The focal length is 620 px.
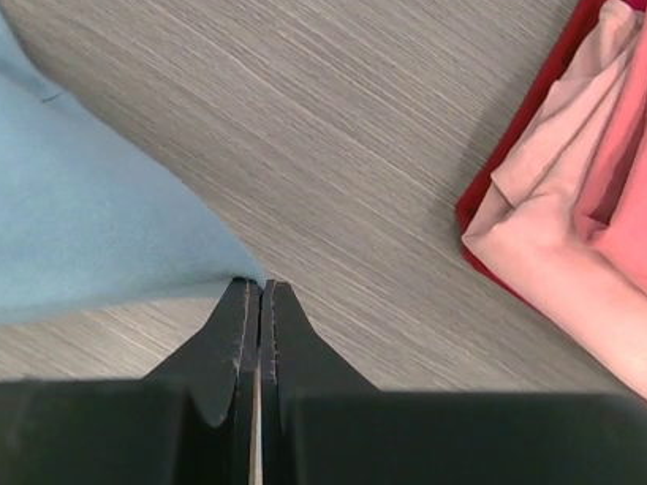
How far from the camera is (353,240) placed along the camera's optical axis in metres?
0.380

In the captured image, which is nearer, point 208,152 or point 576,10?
point 208,152

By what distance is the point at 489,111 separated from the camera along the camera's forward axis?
1.353ft

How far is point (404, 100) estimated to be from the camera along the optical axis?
39.5 cm

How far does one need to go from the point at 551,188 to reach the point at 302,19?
0.581ft

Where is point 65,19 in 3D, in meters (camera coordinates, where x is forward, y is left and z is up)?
(0.336, 0.147, 0.127)

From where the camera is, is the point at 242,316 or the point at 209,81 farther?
the point at 209,81

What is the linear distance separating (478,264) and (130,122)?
22.8 cm

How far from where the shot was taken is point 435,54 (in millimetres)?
404

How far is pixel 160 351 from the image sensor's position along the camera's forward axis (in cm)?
34.4

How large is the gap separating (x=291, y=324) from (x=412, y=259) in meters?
0.286

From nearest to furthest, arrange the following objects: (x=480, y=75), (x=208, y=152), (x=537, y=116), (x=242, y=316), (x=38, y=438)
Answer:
(x=38, y=438), (x=242, y=316), (x=208, y=152), (x=537, y=116), (x=480, y=75)

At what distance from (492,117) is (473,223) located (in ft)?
0.292

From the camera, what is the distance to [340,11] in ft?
1.267

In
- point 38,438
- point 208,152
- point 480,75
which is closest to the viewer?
point 38,438

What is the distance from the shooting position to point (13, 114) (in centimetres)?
28.0

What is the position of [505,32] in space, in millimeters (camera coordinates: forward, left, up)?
(420, -121, 141)

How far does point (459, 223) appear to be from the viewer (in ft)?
1.316

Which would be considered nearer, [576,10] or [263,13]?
[263,13]

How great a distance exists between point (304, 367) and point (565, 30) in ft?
1.335

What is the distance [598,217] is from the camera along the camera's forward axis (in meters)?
0.329

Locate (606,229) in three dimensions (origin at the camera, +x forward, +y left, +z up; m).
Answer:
(0.310, -0.136, 0.006)

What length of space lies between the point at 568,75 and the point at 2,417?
0.410m
